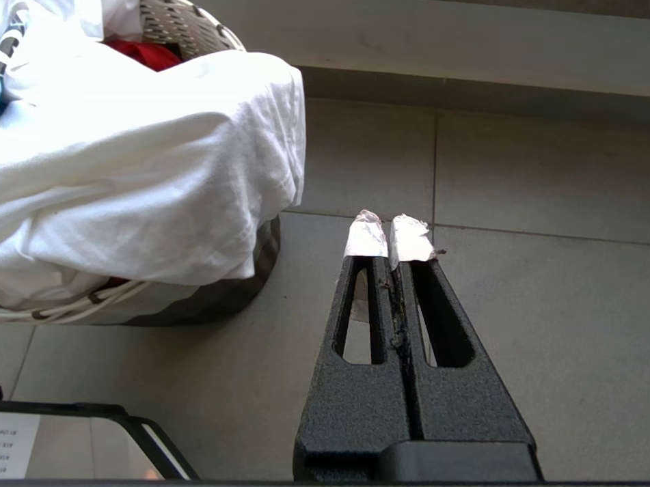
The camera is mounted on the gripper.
From where this photo was taken, how far away is point 217,116? 29.6 cm
From where this photo was taken, how far away is point 82,102? 34.6 cm
From where this photo was taken, how far away is point 417,172? 75.9 cm
